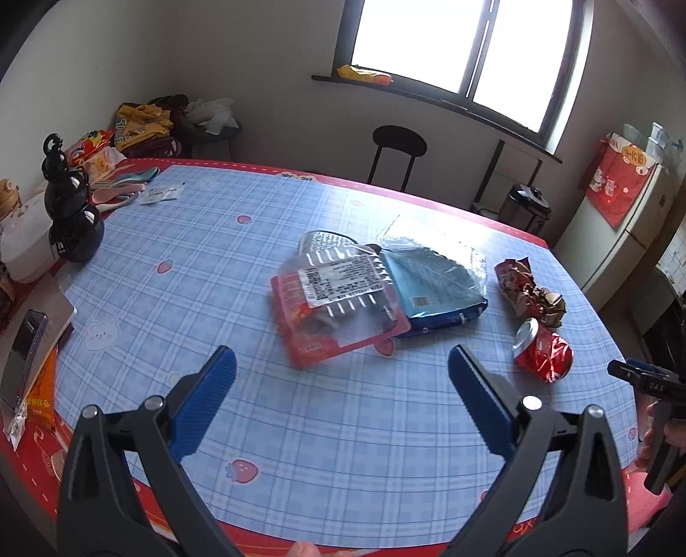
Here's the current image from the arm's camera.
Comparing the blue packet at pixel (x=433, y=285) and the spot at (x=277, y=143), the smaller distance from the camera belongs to the blue packet at pixel (x=433, y=285).
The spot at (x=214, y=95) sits 974 mm from the camera.
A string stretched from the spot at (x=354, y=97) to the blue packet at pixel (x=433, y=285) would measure 1106 mm.
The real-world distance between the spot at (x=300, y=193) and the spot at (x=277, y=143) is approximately 877 mm.
